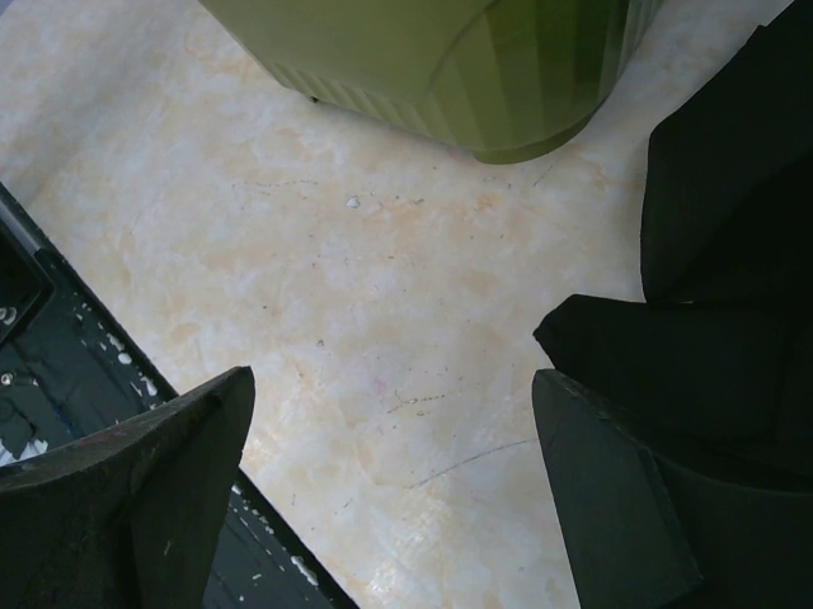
Centering the tool tip on the olive-green container at (501, 79) calls for a sideways translation of 0.043m to the right.
Projected onto the approach axis, the distance from the fingertips to the olive-green container at (501, 79) comes to 0.120m.
